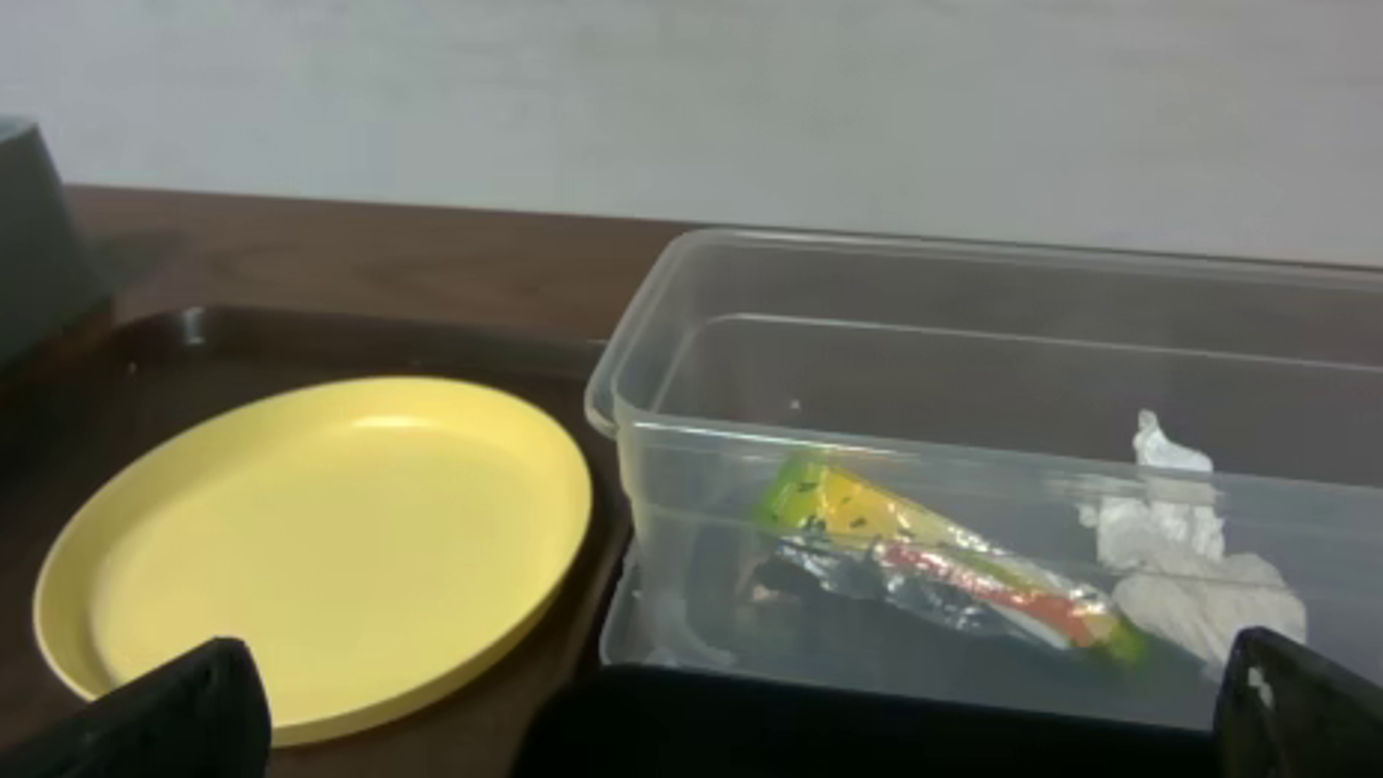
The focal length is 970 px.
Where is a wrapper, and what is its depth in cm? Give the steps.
Location: (865, 538)
Edges: (763, 495), (1097, 652)
Apparent size = sqrt((1097 - 763)^2 + (652 - 495)^2) = 369 px
Actual size ≈ 10.8 cm
Depth = focal length * actual size / apparent size = 970 * 10.8 / 369 = 28.4 cm
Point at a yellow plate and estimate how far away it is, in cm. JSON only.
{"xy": [350, 526], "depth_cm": 36.5}
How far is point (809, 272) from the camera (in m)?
0.351
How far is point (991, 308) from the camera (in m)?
0.347
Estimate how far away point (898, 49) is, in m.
0.550
